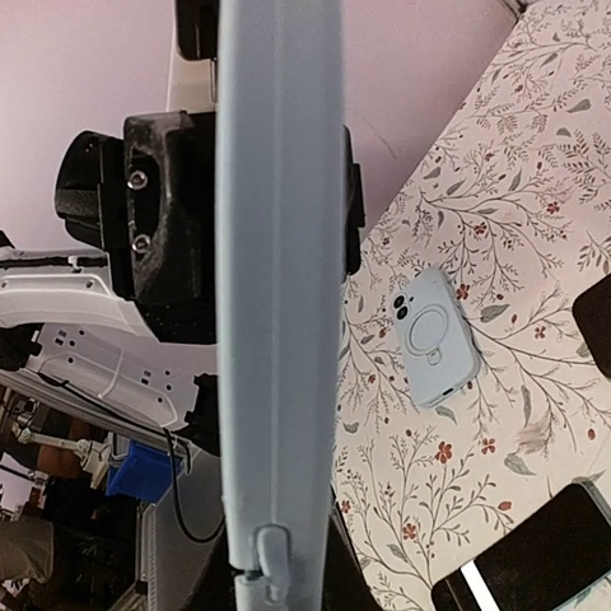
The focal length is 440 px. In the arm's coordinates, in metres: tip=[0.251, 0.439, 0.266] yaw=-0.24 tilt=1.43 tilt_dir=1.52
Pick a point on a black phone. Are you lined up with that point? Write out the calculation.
Black phone: pixel (565, 547)
Where the gripper would land if lowered vertically: (597, 564)
Offset right in the picture ≈ -0.018 m
Offset up in the picture ≈ 0.021 m
Picture right, in the arm's axes = (cos(yaw), sin(yaw)) = (cos(-0.24), sin(-0.24)) = (0.971, -0.238)
Picture up, in the arm's axes = (-sin(yaw), cos(yaw)) = (0.238, 0.971)
Move = offset right × picture right + offset up × picture up = -0.018 × (0.971, -0.238) + 0.021 × (0.238, 0.971) = (-0.012, 0.025) m
Target = tip + move = (0.251, 0.439) + (-0.012, 0.025) = (0.239, 0.464) m
Length of the move = √((-0.012)² + 0.025²) = 0.028 m
Lined up (within 0.02 m)? 0.028 ≥ 0.02, so no
